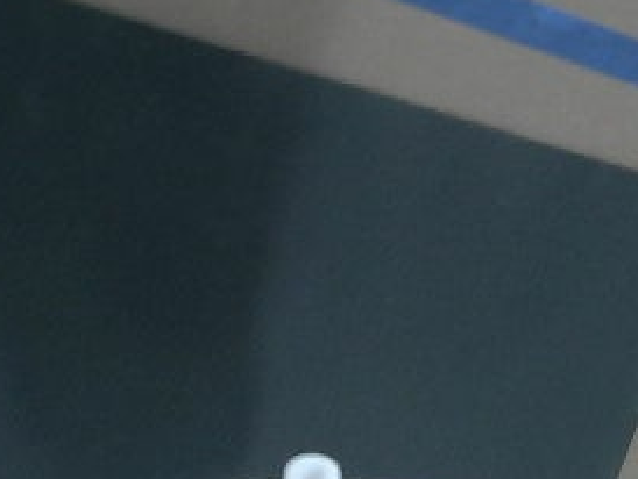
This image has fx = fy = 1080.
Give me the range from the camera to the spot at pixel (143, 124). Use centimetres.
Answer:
23.9
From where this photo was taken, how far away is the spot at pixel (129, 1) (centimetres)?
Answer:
23.4
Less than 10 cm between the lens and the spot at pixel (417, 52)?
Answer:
No.
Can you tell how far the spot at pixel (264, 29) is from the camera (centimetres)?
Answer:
24.0
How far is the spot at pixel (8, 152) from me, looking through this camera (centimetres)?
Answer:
23.5
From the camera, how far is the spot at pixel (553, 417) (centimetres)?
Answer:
26.9
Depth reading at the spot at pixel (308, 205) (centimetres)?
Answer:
24.9
